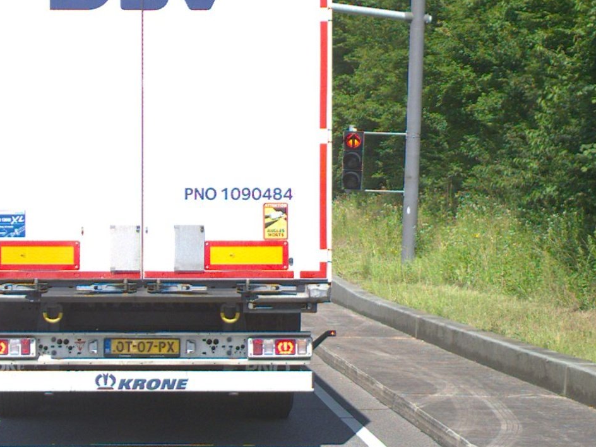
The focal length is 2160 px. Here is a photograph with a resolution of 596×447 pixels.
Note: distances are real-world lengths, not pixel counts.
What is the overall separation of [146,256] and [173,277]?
0.90 ft

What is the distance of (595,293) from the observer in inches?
1076

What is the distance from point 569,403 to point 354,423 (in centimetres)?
204

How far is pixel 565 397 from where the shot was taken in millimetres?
19187

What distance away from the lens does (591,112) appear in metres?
31.0

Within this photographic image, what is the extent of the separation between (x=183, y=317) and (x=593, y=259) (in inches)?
556

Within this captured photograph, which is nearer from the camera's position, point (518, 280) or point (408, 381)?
point (408, 381)

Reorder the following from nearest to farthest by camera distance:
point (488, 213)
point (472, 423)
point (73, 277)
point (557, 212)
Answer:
point (73, 277), point (472, 423), point (557, 212), point (488, 213)

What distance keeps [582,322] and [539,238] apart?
8.25 metres

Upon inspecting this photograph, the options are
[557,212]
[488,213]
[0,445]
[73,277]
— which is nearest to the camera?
[73,277]

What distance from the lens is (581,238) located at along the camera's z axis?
107ft

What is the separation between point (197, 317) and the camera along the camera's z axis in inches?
700

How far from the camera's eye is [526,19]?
41015mm

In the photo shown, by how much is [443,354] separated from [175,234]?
11279 millimetres

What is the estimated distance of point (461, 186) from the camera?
4647 centimetres

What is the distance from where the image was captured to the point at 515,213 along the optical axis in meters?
40.8

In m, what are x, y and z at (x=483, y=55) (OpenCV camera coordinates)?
(3.91, -3.51, 46.08)

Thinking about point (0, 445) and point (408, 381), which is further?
point (408, 381)

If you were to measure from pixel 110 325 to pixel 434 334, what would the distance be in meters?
13.0

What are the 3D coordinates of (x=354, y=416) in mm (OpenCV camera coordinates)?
(474, 1613, 18254)

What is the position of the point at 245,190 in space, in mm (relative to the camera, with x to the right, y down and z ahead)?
(-356, -219, 14766)

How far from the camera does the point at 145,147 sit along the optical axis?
14748 millimetres
